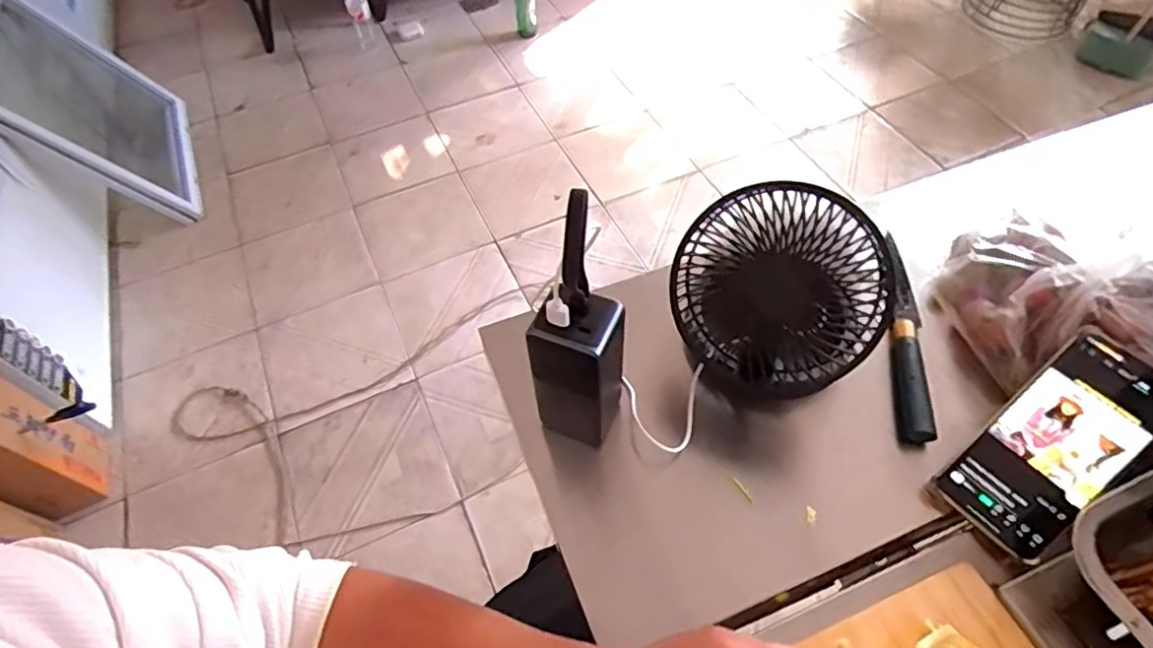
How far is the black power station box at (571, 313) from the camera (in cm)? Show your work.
Endpoints: (581, 188), (571, 438)
Actual size ≈ 17.1 cm
Size in pixels = √((581 − 571)² + (438 − 188)²) = 250 px
Focal length ≈ 610 px
Distance = focal length × actual size ÷ size in pixels = 610 × 17.1 ÷ 250 = 41.7 cm
